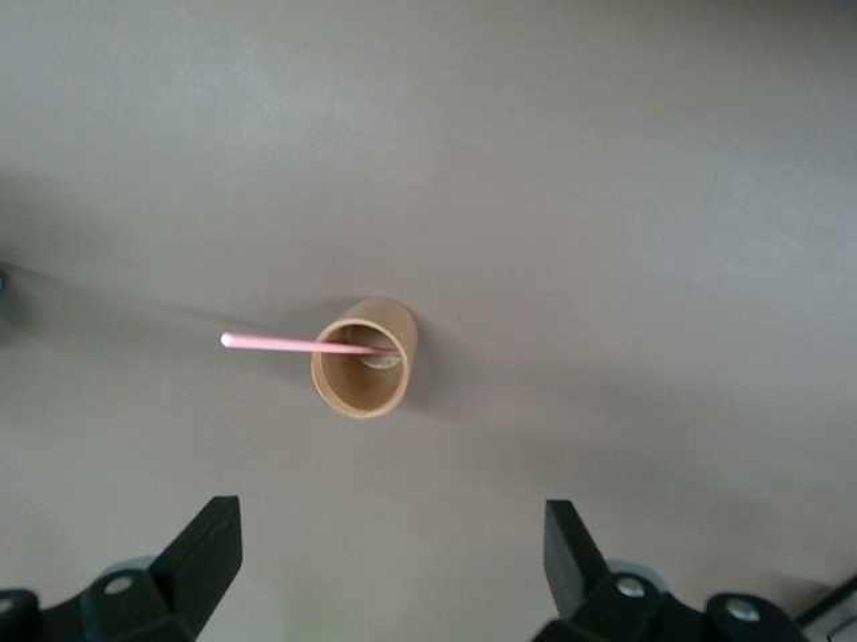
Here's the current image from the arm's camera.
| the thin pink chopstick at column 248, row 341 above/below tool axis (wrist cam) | Up by 3 centimetres |
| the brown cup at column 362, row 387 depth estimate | 47 centimetres |
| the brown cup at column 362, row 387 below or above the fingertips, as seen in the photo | Above |
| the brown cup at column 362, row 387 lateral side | Left |
